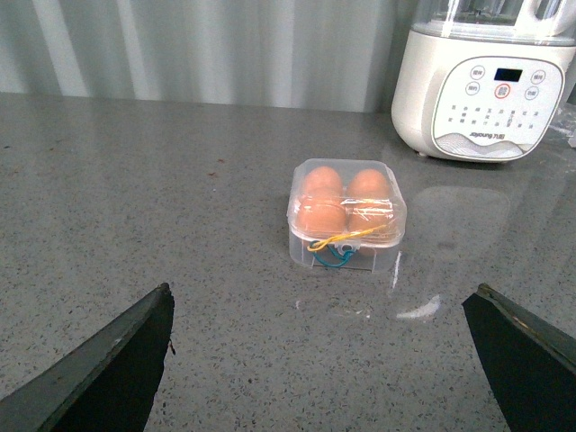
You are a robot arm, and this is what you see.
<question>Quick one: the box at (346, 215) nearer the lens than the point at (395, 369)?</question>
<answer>no</answer>
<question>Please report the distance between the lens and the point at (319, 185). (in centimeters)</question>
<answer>32.9 cm</answer>
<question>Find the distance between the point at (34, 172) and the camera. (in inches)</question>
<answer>17.5 in</answer>
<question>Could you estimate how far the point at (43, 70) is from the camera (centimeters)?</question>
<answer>72.5 cm</answer>
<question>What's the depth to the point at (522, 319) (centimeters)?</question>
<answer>8.2 cm</answer>
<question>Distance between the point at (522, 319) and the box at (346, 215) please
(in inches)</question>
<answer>8.6 in</answer>
